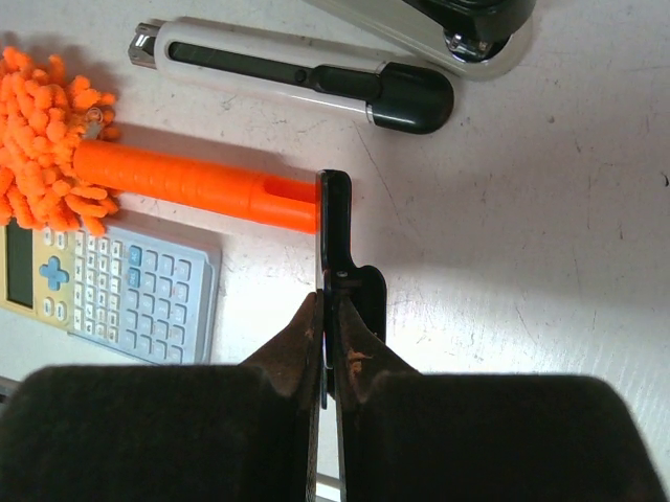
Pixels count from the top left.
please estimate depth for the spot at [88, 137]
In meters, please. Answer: I'd estimate 0.220m.
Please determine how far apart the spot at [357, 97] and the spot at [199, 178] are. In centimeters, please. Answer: 8.3cm or so.
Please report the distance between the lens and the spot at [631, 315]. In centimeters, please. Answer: Depth: 18.1cm.
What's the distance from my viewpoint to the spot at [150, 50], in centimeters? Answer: Estimated at 21.2cm.
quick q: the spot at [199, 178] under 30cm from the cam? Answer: yes
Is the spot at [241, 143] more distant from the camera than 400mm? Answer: no
